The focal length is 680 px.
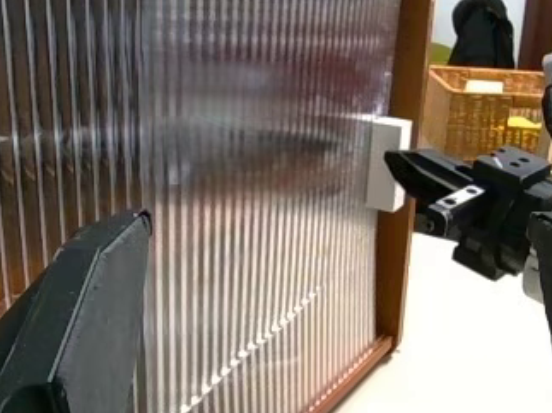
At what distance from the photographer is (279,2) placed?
11.27 inches

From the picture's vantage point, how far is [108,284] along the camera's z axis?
8.8 centimetres

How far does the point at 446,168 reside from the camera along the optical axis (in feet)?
1.26

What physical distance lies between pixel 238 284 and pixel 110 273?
220 mm

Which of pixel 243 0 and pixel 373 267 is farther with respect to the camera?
pixel 373 267

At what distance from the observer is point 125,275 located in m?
0.10

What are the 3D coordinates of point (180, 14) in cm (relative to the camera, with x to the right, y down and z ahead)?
(-3.4, -6.8, 23.9)

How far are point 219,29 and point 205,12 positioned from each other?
1.0cm

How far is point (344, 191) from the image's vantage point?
38.5 centimetres

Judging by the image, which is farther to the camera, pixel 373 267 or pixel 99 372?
pixel 373 267

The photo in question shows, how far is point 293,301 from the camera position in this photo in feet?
1.17

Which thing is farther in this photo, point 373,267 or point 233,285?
point 373,267

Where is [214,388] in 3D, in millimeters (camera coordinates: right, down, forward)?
(-28, 83, 307)

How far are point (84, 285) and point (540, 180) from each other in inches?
12.99

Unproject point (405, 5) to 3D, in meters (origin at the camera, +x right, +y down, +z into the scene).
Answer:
(0.079, -0.122, 0.405)

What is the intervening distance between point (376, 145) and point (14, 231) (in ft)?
0.81

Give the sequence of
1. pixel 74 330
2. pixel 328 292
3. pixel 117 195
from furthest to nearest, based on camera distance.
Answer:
pixel 328 292
pixel 117 195
pixel 74 330

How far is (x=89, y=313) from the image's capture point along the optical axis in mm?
79

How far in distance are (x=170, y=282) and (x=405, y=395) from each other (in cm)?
26.1

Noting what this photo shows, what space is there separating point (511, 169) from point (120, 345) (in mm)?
312

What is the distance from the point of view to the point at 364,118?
0.39 metres

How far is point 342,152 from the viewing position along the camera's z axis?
1.219 feet

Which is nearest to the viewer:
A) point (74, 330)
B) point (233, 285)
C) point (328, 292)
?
point (74, 330)
